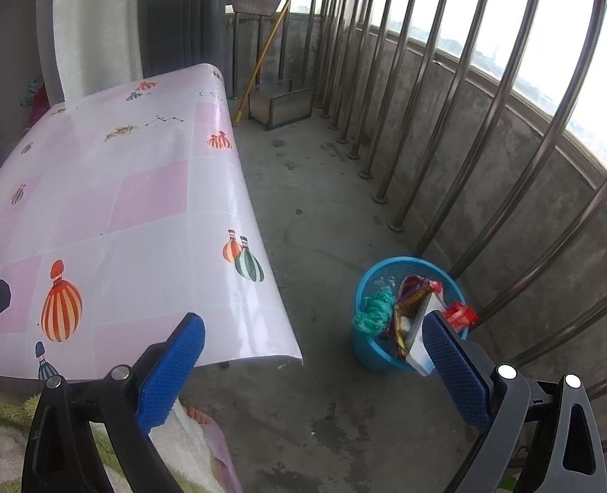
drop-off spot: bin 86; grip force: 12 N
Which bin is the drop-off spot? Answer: The drop-off spot is bin 86.
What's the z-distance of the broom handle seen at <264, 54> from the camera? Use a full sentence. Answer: The image puts the broom handle seen at <264, 54> at a depth of 107.2 cm.
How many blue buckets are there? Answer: One
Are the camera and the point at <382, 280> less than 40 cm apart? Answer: no
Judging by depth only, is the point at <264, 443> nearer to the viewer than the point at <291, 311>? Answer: yes
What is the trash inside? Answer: A blue bucket
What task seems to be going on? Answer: The gripper seems to be clearing up trash on a balcony.
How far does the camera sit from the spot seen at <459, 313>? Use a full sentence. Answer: The distance from the camera to the spot seen at <459, 313> comes out to 41.8 cm.
